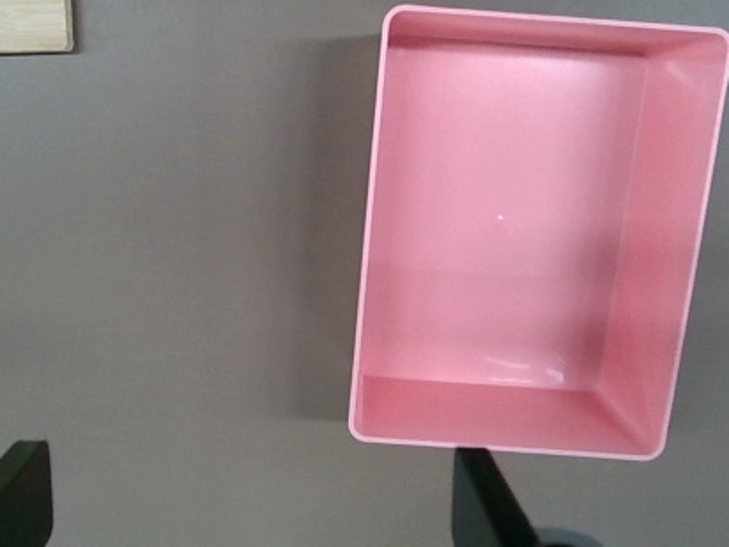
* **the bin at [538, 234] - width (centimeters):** 25.6
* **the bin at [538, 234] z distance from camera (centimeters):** 59.5
